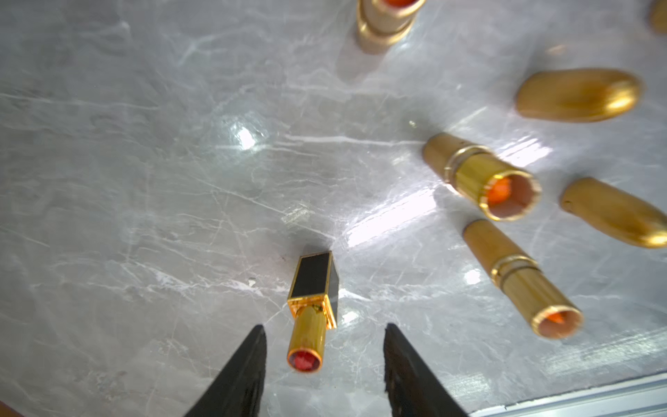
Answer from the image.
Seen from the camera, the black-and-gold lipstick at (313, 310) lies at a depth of 12.0 cm.
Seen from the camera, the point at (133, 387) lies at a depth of 23.8 cm.
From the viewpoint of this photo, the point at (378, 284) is 16.0 cm away.
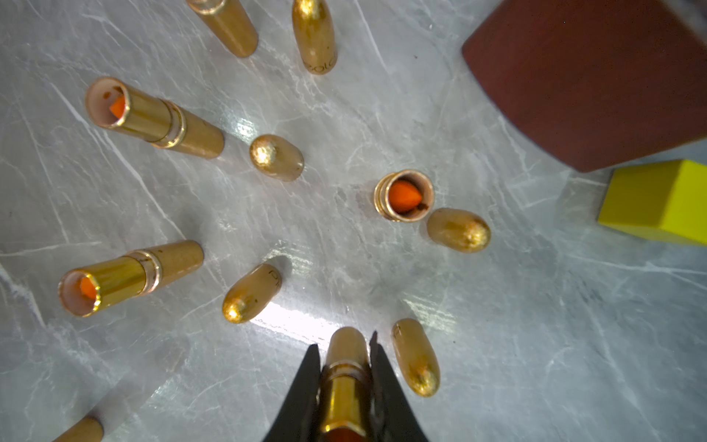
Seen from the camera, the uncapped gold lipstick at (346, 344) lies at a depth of 9.0 cm.
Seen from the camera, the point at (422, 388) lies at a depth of 10.7 cm.
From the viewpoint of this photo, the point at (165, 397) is 15.2 cm away.
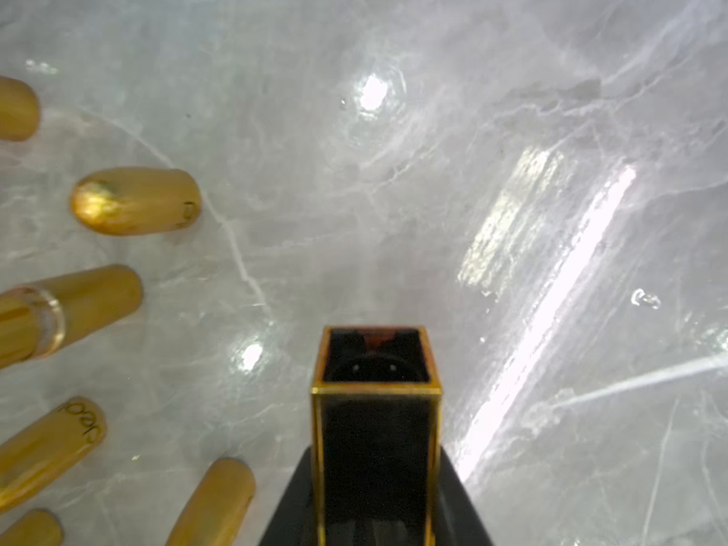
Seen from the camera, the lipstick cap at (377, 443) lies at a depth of 7.4 cm.
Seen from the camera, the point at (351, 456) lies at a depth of 7.5 cm.
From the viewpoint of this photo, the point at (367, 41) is 12.0 cm away.
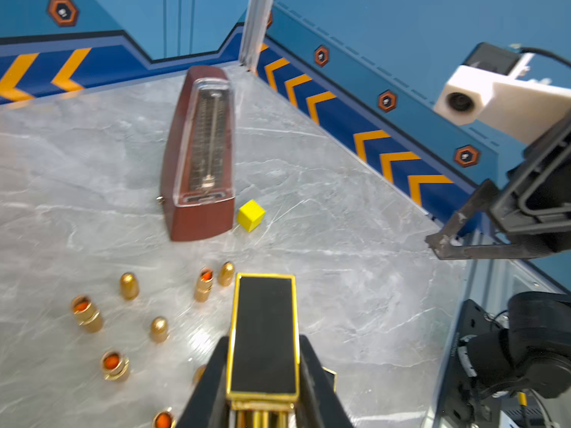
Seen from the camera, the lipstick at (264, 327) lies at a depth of 8.5 cm.
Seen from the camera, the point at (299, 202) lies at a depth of 47.0 cm.
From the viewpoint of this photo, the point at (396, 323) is 40.0 cm away.
